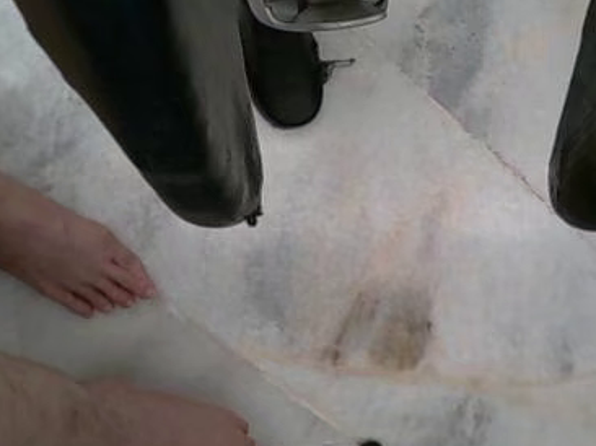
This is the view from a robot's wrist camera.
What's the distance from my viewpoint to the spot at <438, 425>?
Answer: 64 centimetres
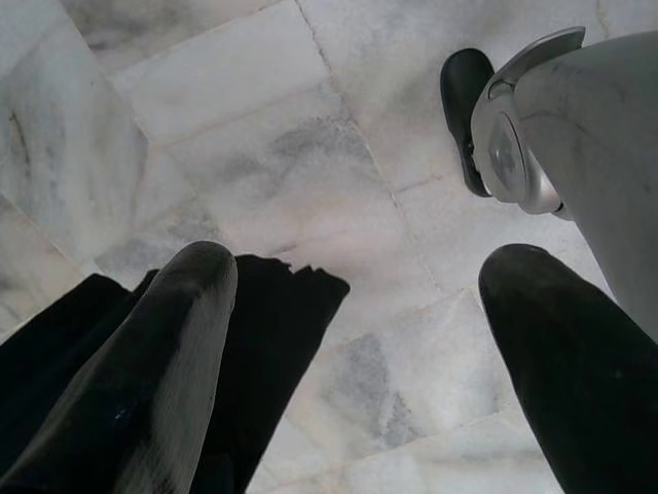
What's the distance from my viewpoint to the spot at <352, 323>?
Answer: 67 centimetres
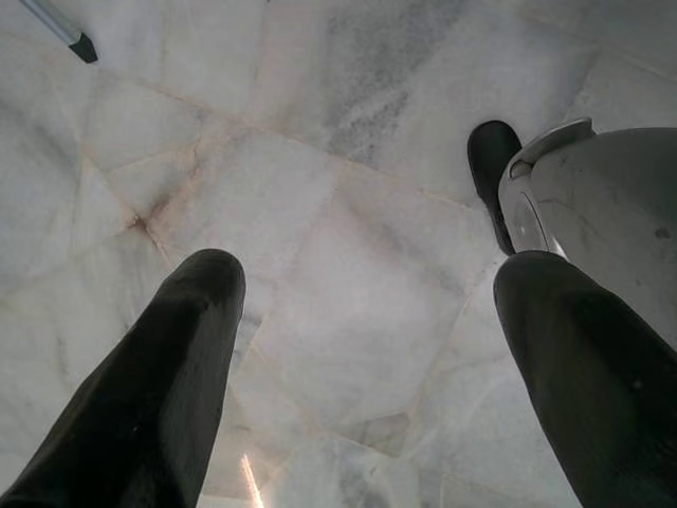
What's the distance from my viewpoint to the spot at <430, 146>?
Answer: 56 centimetres
